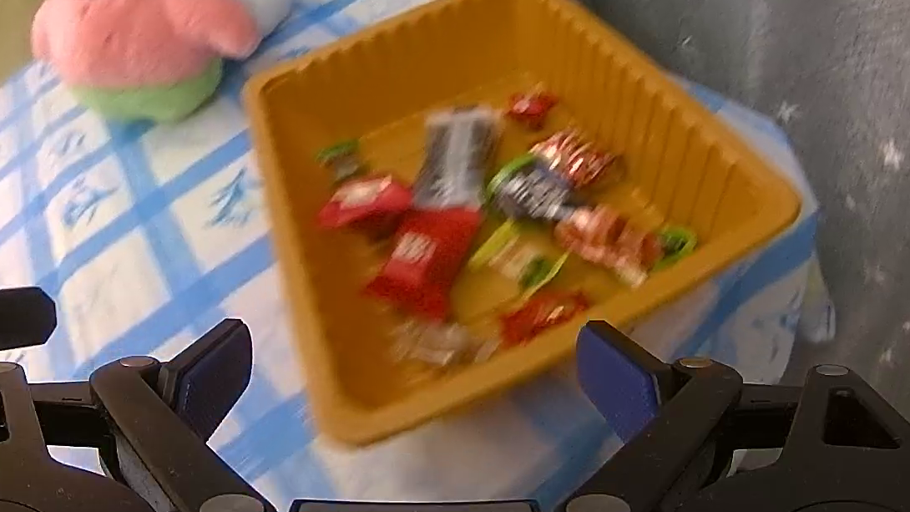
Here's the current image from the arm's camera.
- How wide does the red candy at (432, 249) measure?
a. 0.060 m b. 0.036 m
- b
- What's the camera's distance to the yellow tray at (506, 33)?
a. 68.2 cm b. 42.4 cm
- b
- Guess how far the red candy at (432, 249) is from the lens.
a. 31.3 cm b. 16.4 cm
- a
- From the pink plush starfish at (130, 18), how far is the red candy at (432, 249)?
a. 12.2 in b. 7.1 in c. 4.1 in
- a
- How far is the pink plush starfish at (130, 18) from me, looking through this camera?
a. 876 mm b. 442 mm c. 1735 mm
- b
